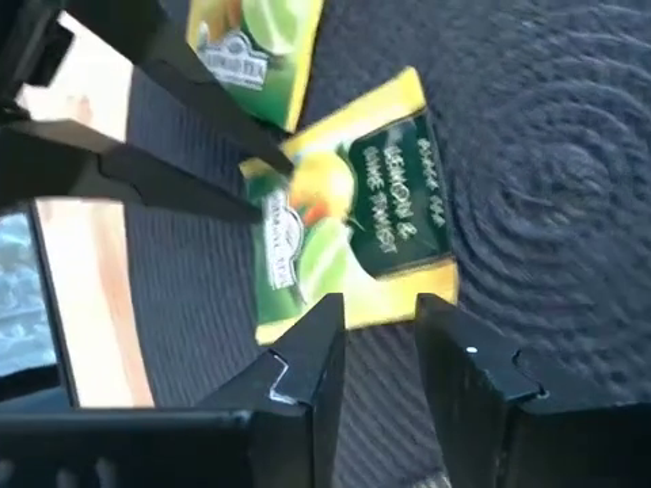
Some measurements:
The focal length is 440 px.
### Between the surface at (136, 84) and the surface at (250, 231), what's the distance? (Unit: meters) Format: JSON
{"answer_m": 0.106}

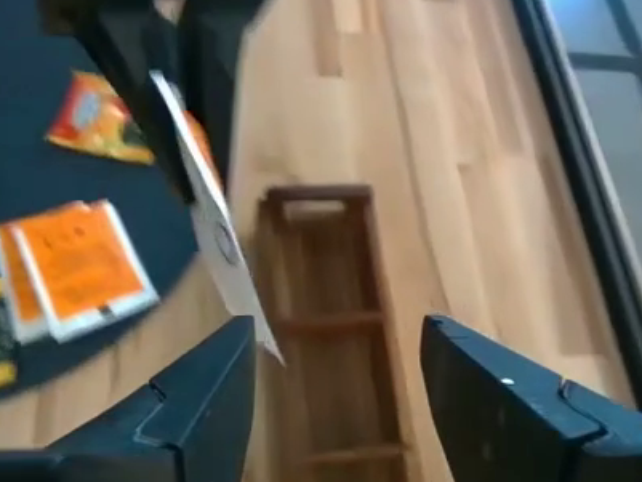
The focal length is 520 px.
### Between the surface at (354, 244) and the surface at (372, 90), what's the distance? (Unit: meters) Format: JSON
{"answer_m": 0.156}

